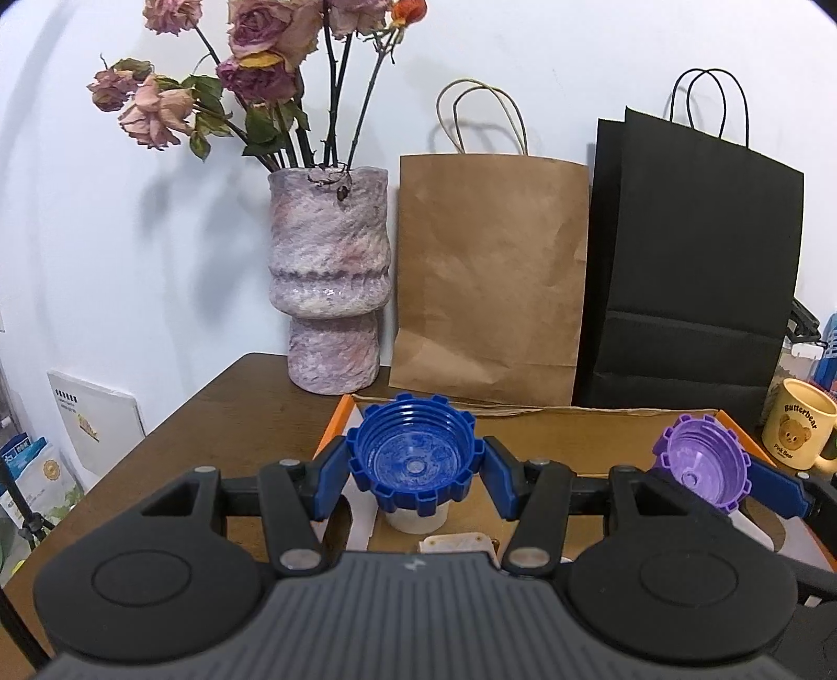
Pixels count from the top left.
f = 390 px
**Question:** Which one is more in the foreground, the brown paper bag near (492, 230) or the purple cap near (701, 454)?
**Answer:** the purple cap

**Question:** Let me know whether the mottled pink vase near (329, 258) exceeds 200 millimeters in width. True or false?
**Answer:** false

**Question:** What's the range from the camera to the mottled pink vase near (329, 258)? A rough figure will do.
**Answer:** roughly 354 millimeters

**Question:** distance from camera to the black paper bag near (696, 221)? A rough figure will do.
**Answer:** roughly 295 millimeters

